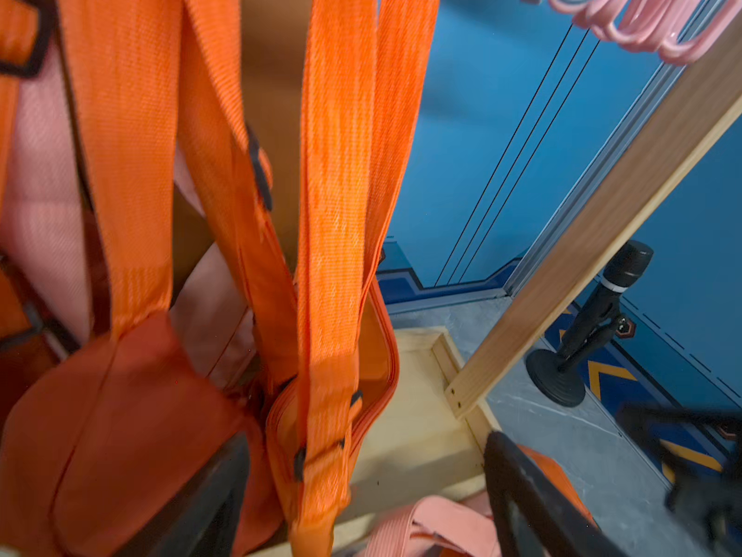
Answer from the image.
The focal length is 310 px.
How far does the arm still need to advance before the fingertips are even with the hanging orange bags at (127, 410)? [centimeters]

Approx. 3.9 cm.

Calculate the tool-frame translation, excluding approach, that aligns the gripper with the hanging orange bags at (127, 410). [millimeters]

The gripper should go 111 mm left and 29 mm down.

